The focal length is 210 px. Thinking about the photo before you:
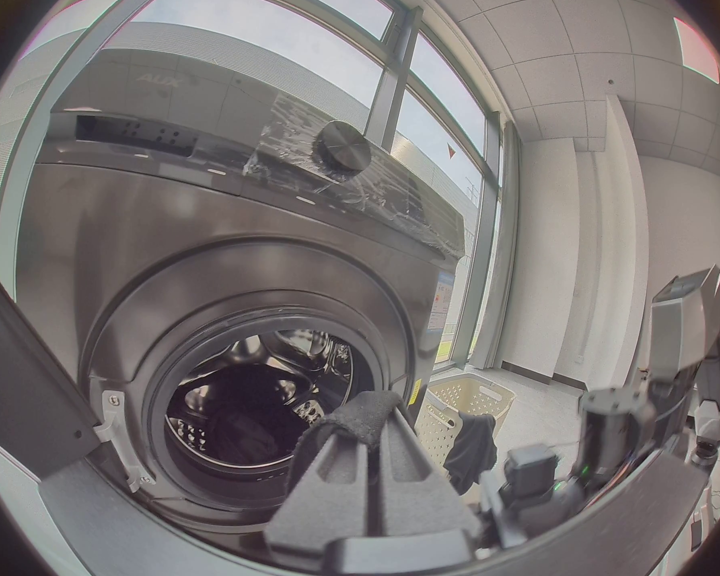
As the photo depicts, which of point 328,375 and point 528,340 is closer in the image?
point 328,375

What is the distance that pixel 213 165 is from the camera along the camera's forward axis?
13.0 centimetres

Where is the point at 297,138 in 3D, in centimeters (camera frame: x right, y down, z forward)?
(-5.7, -13.7, 16.4)

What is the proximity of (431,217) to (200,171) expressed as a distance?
11.32 inches

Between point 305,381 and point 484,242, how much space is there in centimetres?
202.3

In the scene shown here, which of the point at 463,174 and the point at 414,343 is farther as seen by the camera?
the point at 463,174

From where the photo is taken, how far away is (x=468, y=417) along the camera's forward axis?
18.87 inches

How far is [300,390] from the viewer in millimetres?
548

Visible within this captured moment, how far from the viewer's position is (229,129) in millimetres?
125

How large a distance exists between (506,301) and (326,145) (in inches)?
92.12

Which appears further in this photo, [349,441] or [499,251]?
[499,251]

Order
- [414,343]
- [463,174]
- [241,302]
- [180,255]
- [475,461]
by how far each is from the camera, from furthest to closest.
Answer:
[463,174], [475,461], [414,343], [241,302], [180,255]

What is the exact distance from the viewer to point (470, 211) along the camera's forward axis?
172.8 centimetres

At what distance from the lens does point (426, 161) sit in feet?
4.141

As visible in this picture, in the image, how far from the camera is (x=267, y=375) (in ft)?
1.578

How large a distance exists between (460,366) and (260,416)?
6.038ft

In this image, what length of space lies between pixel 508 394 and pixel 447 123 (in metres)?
1.828

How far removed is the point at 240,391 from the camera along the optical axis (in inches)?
17.14

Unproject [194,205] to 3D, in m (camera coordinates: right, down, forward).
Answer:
(-0.126, -0.063, 0.130)

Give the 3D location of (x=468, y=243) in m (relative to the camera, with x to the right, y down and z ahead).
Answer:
(0.987, -0.414, 1.756)

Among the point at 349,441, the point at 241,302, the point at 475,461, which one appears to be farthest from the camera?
the point at 475,461

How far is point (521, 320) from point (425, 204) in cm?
228.3

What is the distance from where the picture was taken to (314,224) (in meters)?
0.194
